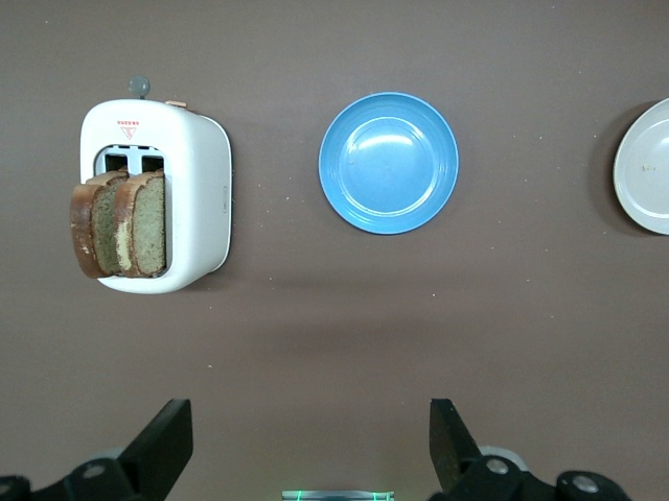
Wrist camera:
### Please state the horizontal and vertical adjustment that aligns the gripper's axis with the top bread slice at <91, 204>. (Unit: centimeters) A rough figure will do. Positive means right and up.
[-23, 9]

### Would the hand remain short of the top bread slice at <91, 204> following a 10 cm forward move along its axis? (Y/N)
Y.

